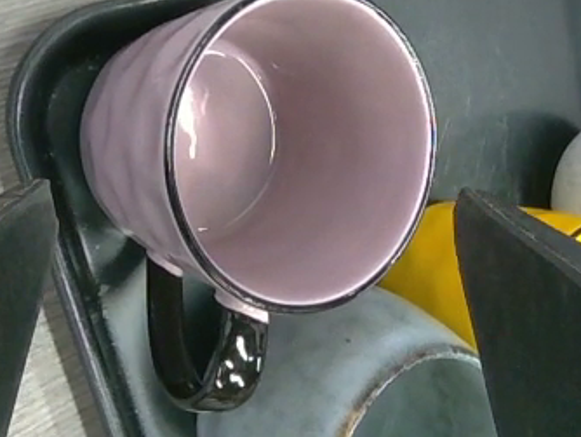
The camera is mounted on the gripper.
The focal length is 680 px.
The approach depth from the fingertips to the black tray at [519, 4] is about 19.0 cm.
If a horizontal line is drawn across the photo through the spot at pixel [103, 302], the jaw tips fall above it.
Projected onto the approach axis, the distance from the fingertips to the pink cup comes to 8.2 cm.
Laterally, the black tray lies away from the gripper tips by 13.5 cm to the right.
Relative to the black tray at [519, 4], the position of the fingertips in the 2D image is lower.
